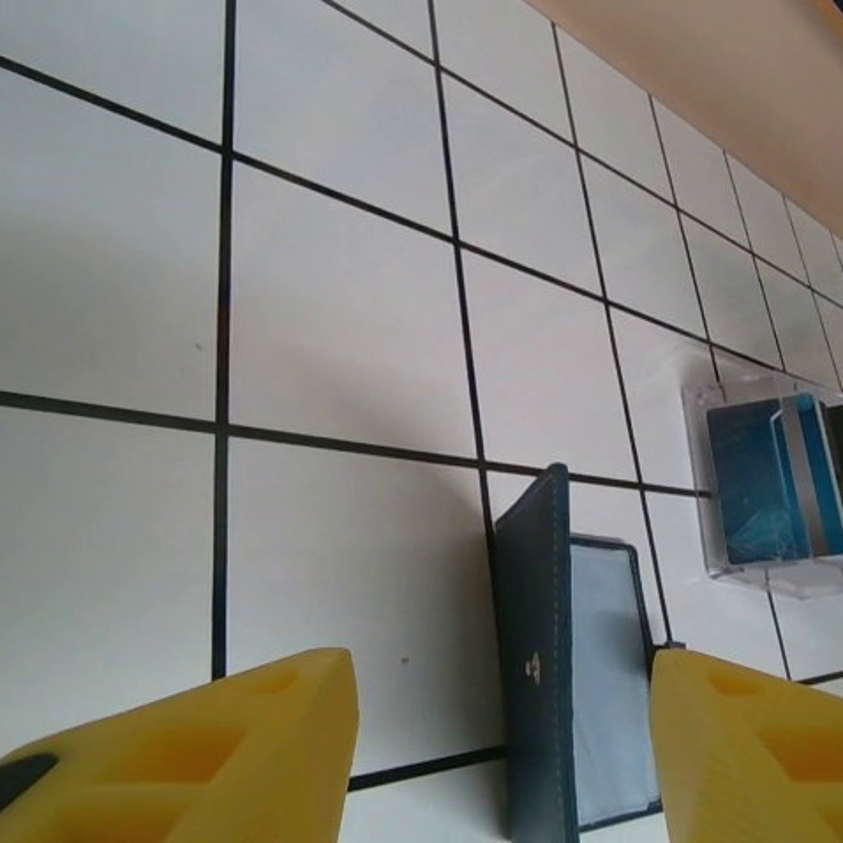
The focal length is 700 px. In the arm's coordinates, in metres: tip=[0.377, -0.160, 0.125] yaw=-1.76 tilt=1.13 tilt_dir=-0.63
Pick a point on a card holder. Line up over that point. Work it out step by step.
Card holder: pixel (570, 783)
Going straight down, the gripper lands at: (185, 731)
Gap right in the picture ≈ 0.071 m
Gap up in the picture ≈ -0.011 m
Picture right, in the arm's axes = (cos(yaw), sin(yaw)) = (cos(-1.76), sin(-1.76)) = (-0.188, -0.982)
Picture up, in the arm's axes = (-sin(yaw), cos(yaw)) = (0.982, -0.188)
Move = gap right × picture right + gap up × picture up = 0.071 × (-0.188, -0.982) + (-0.011) × (0.982, -0.188) = (-0.024, -0.068) m
Goal = tip + move = (0.377, -0.160) + (-0.024, -0.068) = (0.353, -0.228) m
Length of the move = √((-0.024)² + (-0.068)²) = 0.072 m
Lined up before the move (within 0.02 m)? 0.072 ≥ 0.02, so no
